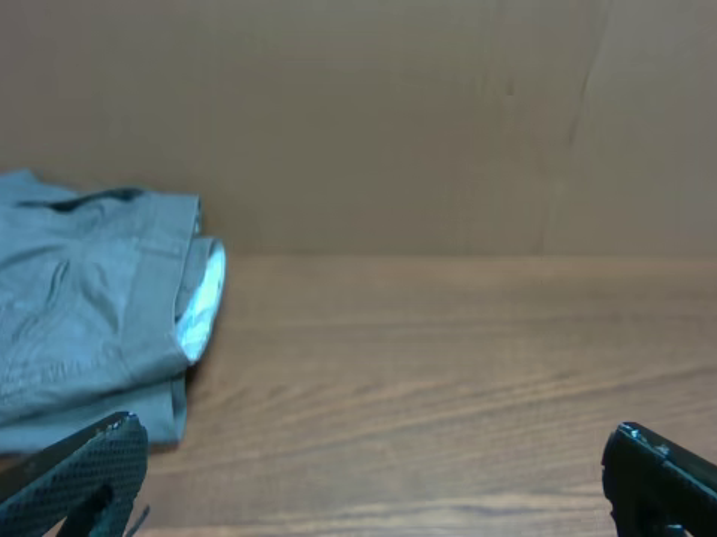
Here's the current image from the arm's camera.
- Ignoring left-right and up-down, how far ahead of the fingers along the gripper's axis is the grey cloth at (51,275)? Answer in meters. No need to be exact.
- The grey cloth at (51,275): 0.31 m.
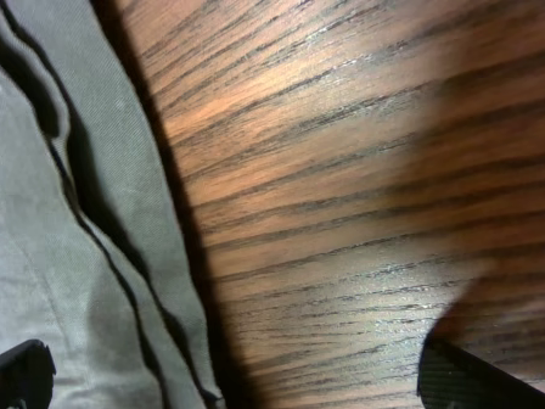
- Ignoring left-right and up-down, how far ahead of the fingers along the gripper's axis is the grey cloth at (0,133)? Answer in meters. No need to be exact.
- The grey cloth at (0,133): 0.04 m.
